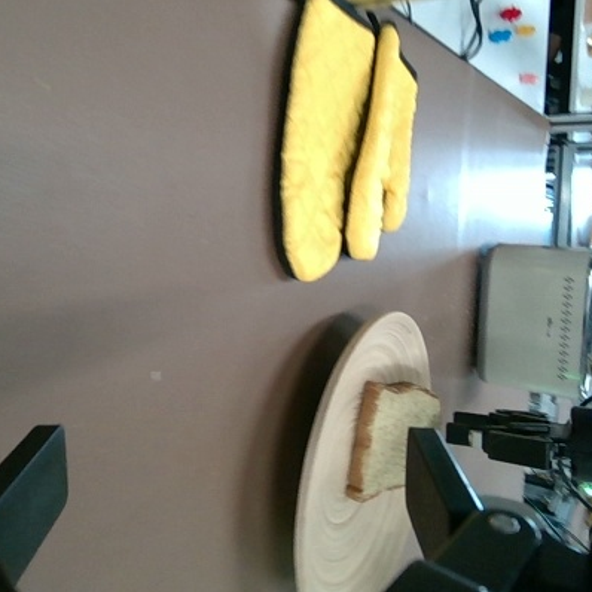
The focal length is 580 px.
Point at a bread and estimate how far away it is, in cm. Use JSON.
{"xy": [394, 408], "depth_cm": 60.0}
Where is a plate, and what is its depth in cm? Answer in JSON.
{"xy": [351, 545], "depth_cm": 57.4}
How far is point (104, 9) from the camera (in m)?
0.305
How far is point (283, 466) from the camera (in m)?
0.491
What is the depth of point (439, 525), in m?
0.119
